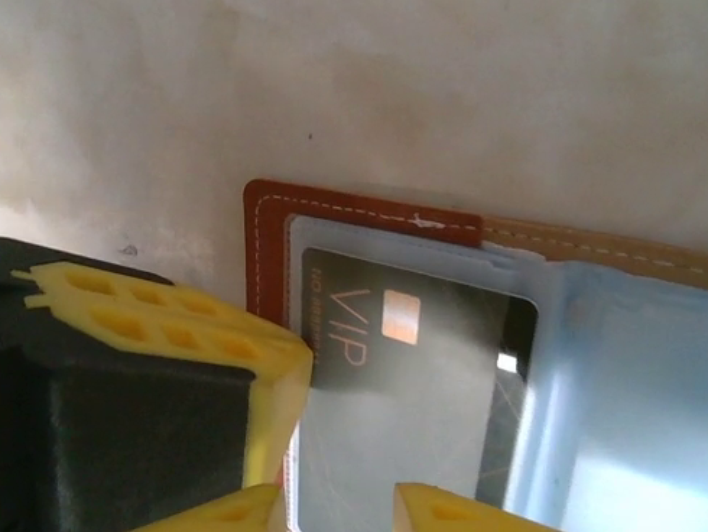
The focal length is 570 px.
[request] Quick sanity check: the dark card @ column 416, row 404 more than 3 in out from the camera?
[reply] yes
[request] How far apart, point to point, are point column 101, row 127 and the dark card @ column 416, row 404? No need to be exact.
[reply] 4 in
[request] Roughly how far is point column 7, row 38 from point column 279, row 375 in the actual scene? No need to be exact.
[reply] 5 in
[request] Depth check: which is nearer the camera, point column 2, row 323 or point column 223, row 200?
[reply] point column 2, row 323
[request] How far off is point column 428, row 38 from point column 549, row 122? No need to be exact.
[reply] 1 in
